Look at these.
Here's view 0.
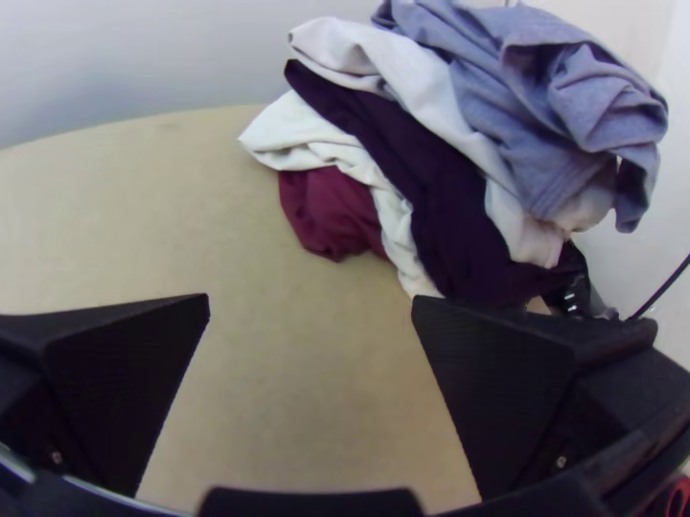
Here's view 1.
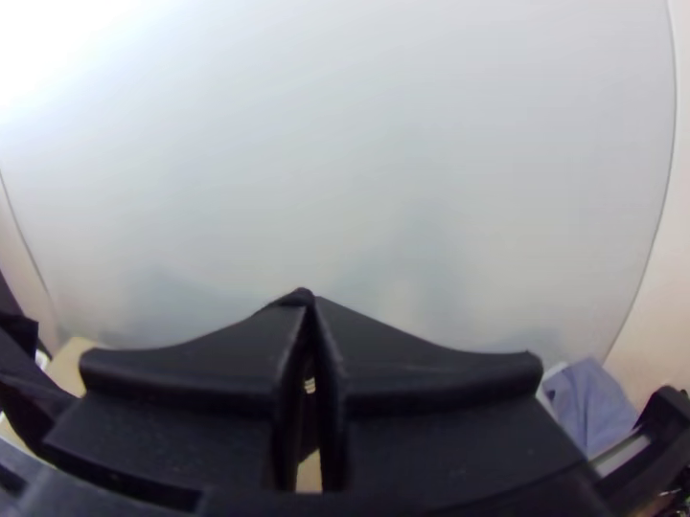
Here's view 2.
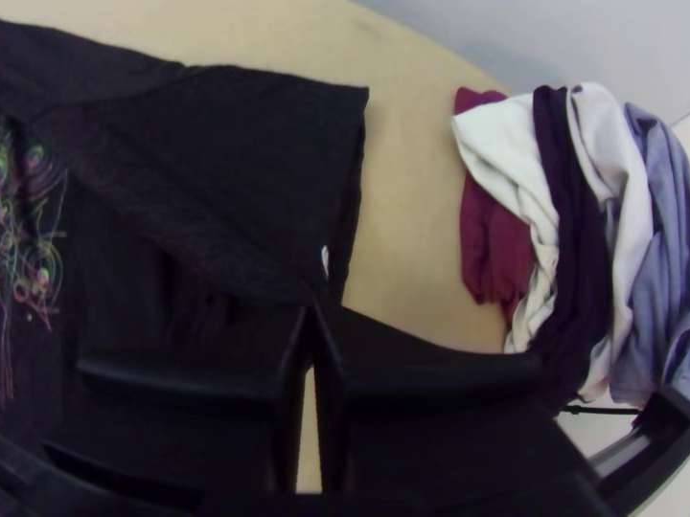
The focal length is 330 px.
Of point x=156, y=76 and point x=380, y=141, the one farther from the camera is point x=380, y=141.
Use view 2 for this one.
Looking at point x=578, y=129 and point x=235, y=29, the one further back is point x=235, y=29.
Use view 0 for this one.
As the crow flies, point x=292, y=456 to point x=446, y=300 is 129 millimeters.
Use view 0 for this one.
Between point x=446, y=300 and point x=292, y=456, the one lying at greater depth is point x=292, y=456.
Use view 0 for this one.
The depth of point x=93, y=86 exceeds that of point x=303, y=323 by 165 millimeters.
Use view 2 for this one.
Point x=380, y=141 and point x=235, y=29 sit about 165 millimeters from each other.
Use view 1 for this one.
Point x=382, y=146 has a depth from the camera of 488 millimeters.
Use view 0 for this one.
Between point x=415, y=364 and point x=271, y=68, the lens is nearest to point x=415, y=364.
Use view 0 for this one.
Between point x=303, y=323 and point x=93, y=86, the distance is 539 millimeters.
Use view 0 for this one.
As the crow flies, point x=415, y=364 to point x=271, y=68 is 500 millimeters.
